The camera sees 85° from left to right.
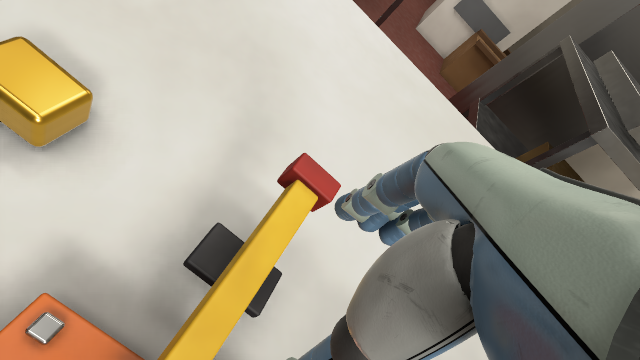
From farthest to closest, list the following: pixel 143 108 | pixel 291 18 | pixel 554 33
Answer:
1. pixel 554 33
2. pixel 291 18
3. pixel 143 108

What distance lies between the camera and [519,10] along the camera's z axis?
2927mm

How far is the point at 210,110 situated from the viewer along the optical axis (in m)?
0.341

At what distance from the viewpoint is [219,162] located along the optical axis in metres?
0.319

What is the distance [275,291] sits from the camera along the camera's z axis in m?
0.293

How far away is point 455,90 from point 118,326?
11.073ft

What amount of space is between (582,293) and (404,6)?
3859 mm

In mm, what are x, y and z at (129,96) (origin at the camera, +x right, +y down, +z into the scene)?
(-161, -71, 297)

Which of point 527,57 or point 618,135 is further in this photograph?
point 527,57

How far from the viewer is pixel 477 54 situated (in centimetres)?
292.8

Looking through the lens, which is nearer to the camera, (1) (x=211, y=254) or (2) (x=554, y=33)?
(1) (x=211, y=254)

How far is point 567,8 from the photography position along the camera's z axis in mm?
4191

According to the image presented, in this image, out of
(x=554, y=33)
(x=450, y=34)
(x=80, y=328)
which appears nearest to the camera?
(x=80, y=328)

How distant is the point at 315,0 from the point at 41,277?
1.730 ft

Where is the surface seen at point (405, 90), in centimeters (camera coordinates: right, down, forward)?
(14.9, -15.6, 61.2)

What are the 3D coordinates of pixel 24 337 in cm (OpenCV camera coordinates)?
(-14.1, 7.5, 16.7)

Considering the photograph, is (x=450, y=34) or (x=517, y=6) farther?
(x=450, y=34)

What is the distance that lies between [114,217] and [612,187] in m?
2.482

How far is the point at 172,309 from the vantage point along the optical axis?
0.242 metres

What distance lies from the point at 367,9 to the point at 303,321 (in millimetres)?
2999

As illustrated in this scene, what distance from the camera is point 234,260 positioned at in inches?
8.02

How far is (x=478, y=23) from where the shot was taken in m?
3.078

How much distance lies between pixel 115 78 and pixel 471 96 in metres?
2.174
